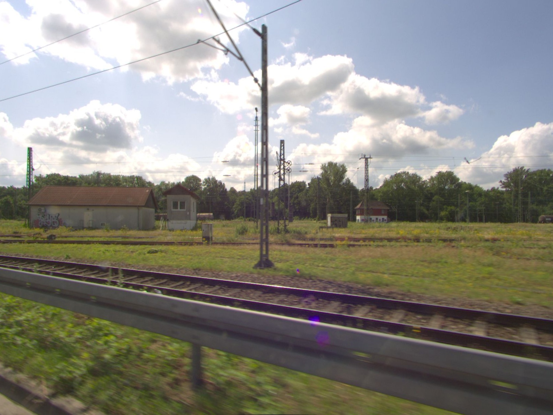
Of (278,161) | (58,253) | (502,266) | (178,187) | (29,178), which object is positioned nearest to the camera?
(502,266)

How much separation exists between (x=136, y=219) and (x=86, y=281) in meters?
44.6

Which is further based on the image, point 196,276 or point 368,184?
point 368,184

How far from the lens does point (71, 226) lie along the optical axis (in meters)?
42.3

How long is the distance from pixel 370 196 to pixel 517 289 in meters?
54.2

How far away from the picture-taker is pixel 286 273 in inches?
377

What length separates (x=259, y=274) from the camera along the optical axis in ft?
32.0

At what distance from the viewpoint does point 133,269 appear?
11163 millimetres

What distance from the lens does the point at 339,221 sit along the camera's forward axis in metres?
58.2

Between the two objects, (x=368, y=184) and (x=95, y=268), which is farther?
(x=368, y=184)

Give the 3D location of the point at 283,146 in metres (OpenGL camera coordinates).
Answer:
(0.66, 5.74, -33.31)

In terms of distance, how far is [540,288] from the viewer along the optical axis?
27.1 feet

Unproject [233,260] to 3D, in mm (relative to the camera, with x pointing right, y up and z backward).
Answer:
(-1619, -1911, -12742)

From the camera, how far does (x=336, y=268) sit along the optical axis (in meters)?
11.4

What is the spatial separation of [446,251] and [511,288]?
20.9ft

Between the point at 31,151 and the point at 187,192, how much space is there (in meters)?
28.5

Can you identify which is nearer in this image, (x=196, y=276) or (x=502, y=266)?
(x=196, y=276)

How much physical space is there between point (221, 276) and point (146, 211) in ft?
153

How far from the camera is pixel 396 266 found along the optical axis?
11366 mm

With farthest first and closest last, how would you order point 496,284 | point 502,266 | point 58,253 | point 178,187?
point 178,187, point 58,253, point 502,266, point 496,284

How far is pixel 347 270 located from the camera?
1066 cm

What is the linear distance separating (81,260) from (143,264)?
11.2 feet

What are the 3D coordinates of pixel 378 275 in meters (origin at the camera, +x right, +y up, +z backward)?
(2.97, -1.88, -9.81)
